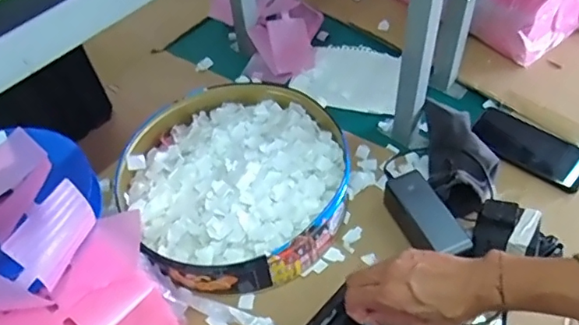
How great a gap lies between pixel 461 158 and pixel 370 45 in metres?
0.315

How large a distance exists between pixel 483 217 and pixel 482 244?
0.110 feet

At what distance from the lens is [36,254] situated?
511 mm

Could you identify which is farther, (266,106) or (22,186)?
(266,106)

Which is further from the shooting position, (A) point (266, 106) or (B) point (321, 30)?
(B) point (321, 30)

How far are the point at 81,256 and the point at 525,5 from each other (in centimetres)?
70.4

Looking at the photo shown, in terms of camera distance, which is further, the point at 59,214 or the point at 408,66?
the point at 408,66

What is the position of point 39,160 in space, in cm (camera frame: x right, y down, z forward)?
(-27.4, -0.2, 59.5)

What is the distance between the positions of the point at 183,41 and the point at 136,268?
0.554m

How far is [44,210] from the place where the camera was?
0.524m

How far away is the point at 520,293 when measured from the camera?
0.449 metres

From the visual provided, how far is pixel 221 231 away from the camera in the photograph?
66.9cm

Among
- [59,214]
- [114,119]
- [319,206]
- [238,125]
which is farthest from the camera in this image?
[114,119]

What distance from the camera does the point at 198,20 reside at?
3.152ft

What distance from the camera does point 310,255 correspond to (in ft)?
2.185

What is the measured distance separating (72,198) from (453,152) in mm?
474

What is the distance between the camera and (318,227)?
64.8 cm

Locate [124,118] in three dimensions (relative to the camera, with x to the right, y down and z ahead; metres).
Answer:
(-0.275, -0.074, 0.902)

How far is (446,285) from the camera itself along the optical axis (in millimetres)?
486

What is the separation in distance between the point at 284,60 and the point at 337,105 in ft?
0.392

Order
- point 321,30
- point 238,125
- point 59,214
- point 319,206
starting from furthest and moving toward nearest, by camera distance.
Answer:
point 321,30 → point 238,125 → point 319,206 → point 59,214

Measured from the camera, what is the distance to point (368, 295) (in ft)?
1.692

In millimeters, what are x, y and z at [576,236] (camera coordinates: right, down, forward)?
(371, 96, 702)
